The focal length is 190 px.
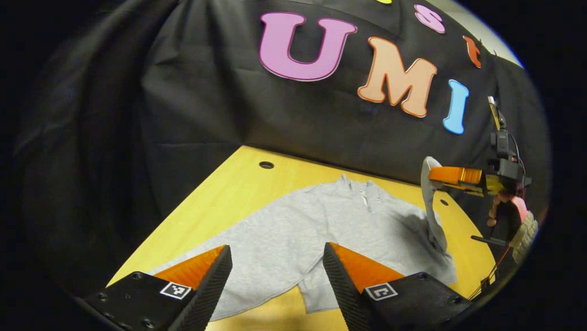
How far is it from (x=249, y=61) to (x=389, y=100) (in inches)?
20.49

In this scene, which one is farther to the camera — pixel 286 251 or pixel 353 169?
pixel 353 169

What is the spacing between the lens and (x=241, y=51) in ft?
1.668

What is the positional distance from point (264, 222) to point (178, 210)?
0.628ft

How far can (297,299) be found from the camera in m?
0.211

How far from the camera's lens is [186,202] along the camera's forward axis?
35.5cm

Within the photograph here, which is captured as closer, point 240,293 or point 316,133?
point 240,293

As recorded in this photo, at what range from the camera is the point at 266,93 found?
0.597 metres

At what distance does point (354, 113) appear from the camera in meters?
0.604

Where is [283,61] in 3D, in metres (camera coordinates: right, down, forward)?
(-0.027, -0.400, 0.529)

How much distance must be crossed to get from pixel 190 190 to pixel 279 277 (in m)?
0.634

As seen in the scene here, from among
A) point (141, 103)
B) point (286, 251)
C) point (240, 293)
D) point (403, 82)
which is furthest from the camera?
point (403, 82)

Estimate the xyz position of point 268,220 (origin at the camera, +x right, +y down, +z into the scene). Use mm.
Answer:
(-52, 133, 375)

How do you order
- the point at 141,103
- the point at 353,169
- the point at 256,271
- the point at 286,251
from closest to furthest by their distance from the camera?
the point at 256,271 < the point at 286,251 < the point at 141,103 < the point at 353,169

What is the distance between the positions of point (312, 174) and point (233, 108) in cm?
40.0

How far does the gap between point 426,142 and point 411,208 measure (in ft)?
1.098

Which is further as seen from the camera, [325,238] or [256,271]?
[325,238]

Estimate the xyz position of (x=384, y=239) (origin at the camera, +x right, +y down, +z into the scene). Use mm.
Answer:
(232, 208, 383)

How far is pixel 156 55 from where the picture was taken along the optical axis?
392 millimetres

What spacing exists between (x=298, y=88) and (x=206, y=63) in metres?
0.353

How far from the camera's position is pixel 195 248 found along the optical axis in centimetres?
25.1

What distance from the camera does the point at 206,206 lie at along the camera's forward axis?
363 millimetres

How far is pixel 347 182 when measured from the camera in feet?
1.971
